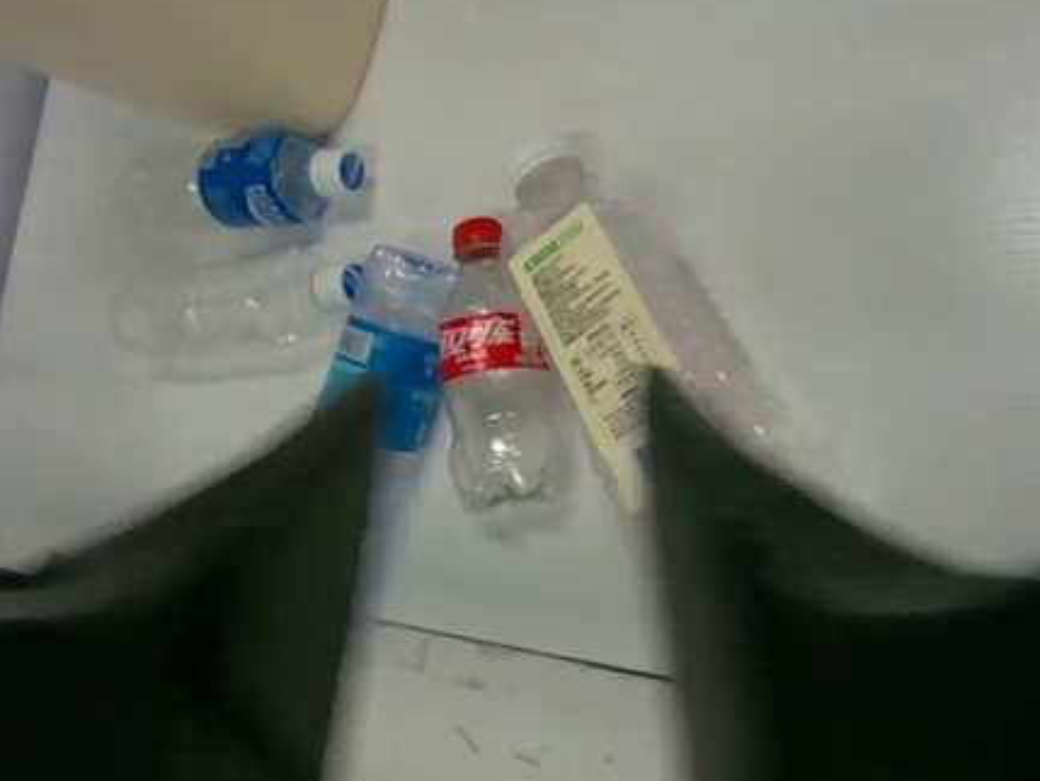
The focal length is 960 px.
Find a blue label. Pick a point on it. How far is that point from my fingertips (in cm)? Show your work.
Where the fingertips would meet: pixel (511, 386), depth: about 14.9 cm
Blue label: pixel (236, 180), depth: about 62.0 cm
Forward = object depth - fingertip depth = 62.0 - 14.9 = 47.1 cm
Right of the fingertips: about -19.5 cm
Down from the fingertips: about -7.2 cm
Distance = sqrt(forward^2 + right^2 + down^2) = sqrt(47.1^2 + (-19.5)^2 + (-7.2)^2) = 51.5 cm
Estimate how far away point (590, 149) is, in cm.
55.3
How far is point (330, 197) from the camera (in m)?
0.656
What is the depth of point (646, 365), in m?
0.411
